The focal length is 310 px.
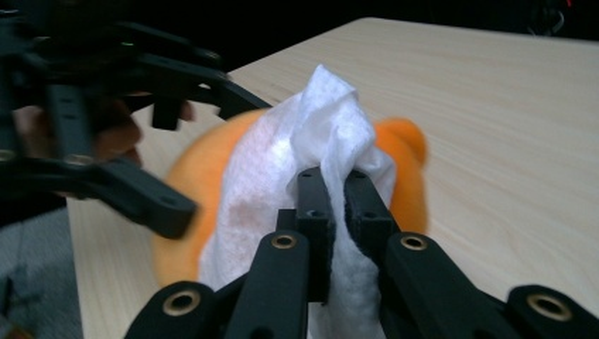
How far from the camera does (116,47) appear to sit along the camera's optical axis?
0.531 ft

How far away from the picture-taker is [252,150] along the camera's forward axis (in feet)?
0.355

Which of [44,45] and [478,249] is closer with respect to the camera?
[44,45]

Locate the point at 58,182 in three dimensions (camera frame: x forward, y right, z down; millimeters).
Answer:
(113, -89, 5)

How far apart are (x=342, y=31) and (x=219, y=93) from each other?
0.485m

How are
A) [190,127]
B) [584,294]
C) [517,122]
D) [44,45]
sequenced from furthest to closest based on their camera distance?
[190,127], [517,122], [584,294], [44,45]

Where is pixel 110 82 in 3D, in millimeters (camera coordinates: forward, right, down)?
(159, -98, -46)

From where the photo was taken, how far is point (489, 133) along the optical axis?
280mm

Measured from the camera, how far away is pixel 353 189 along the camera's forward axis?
8.6 cm

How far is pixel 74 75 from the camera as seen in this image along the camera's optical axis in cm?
14.3

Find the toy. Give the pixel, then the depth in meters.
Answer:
(191,175), 0.124 meters

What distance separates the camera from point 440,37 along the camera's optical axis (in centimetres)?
48.5

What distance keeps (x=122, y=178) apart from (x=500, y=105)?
343 mm

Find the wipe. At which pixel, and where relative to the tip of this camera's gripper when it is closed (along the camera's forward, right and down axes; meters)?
(311, 149), offset (-0.013, -0.005, -0.015)

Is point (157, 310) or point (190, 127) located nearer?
point (157, 310)

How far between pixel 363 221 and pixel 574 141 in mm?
280

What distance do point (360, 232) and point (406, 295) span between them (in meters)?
0.019

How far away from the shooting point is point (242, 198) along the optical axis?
97 mm

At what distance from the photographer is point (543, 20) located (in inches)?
53.19
